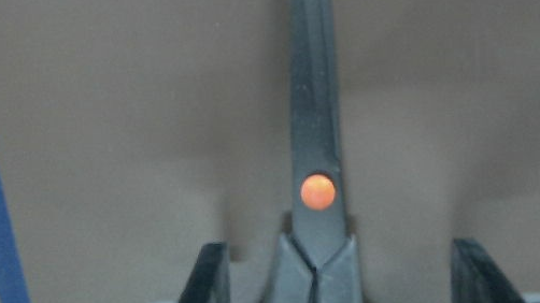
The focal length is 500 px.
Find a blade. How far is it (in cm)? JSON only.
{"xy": [318, 232], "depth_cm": 14.5}
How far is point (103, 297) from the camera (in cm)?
15.9
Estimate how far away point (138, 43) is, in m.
0.144
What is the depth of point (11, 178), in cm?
15.3
